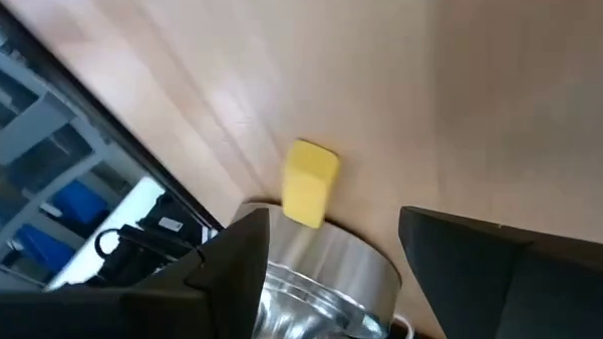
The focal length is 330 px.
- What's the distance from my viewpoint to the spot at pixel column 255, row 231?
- 88 mm
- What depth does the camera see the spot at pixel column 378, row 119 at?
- 107 mm
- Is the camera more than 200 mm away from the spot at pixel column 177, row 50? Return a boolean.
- False
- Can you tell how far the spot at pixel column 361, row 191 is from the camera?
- 147 mm
